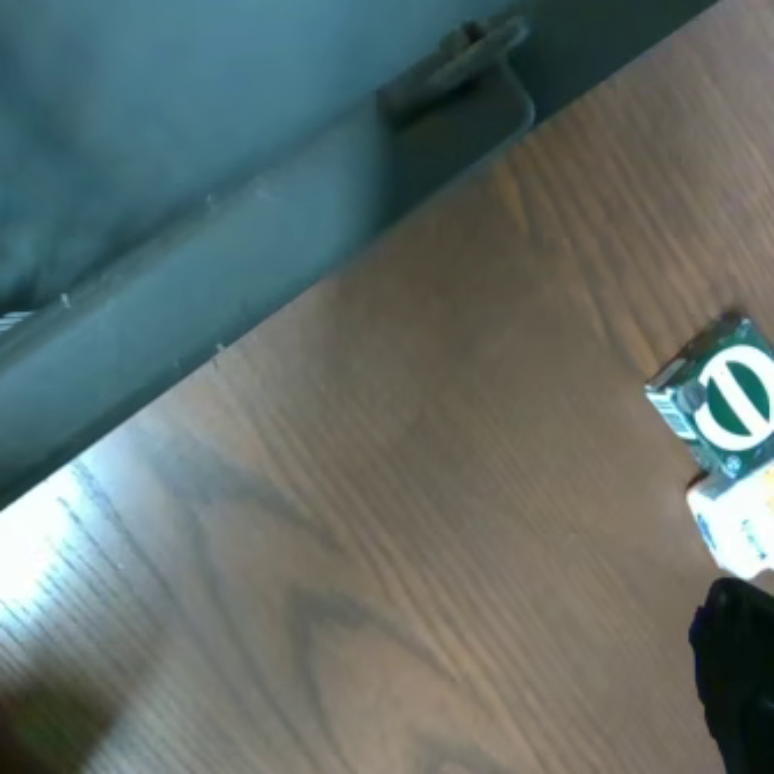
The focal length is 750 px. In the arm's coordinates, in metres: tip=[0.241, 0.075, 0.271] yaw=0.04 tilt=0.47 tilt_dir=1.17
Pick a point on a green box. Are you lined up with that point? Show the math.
Green box: pixel (724, 393)
Where the gripper would land: (202, 409)
Error right in the picture ≈ 0.272 m
Error up in the picture ≈ 0.009 m
Picture right, in the arm's axes = (cos(yaw), sin(yaw)) = (cos(0.04), sin(0.04)) = (0.999, 0.040)
Picture up, in the arm's axes = (-sin(yaw), cos(yaw)) = (-0.040, 0.999)
Move = error right × picture right + error up × picture up = 0.272 × (0.999, 0.040) + 0.009 × (-0.040, 0.999) = (0.271, 0.020) m
Goal = tip + move = (0.241, 0.075) + (0.271, 0.020) = (0.512, 0.095) m
Length of the move = √(0.271² + 0.020²) = 0.272 m
Lined up (within 0.02 m)? 0.272 ≥ 0.02, so no
